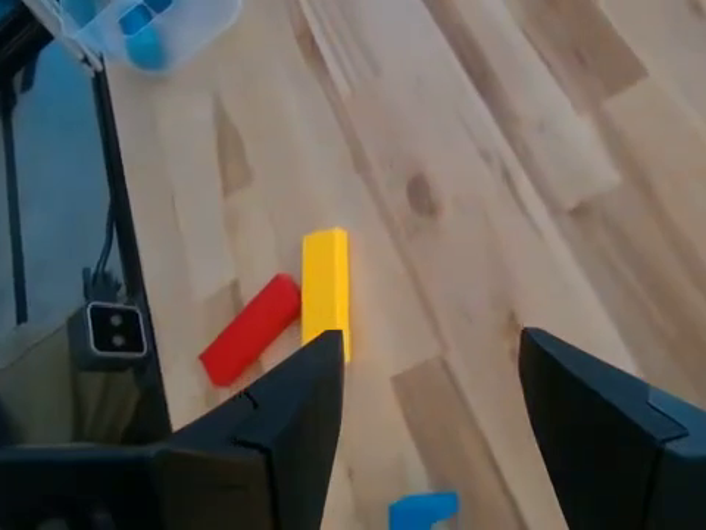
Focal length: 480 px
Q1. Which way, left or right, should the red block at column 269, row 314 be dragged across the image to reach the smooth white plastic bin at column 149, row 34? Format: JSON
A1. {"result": "left"}

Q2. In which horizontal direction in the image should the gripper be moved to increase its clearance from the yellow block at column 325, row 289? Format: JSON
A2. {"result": "right"}

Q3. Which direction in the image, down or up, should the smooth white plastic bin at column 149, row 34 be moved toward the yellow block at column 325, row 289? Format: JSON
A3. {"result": "down"}

